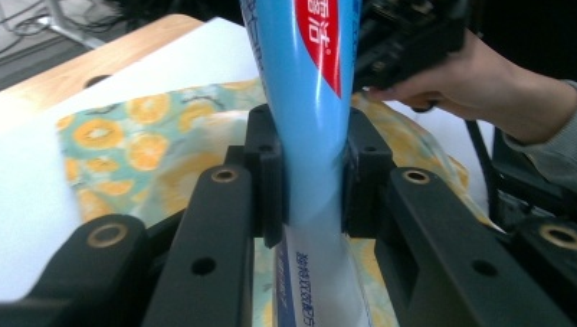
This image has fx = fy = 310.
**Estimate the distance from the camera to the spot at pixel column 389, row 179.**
8.2 cm

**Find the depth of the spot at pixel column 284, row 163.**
9.5 cm

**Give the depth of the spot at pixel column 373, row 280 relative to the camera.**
28.2 cm

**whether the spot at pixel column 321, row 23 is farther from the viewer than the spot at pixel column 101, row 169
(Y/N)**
N

